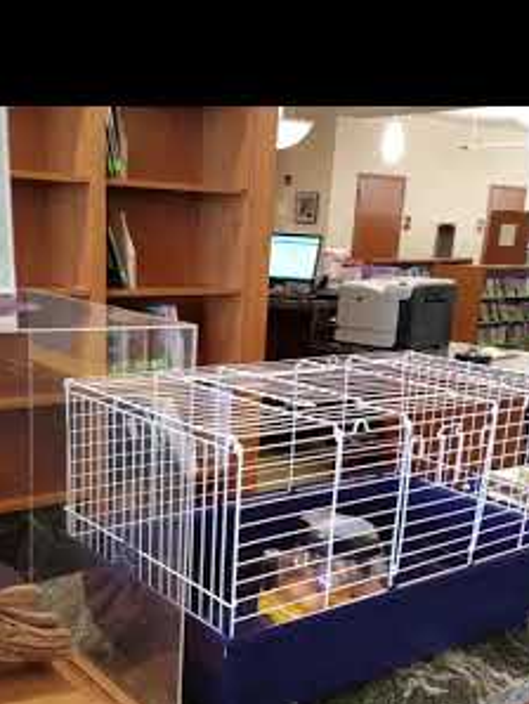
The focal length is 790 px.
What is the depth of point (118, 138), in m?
2.839
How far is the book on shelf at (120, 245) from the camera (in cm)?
301.2
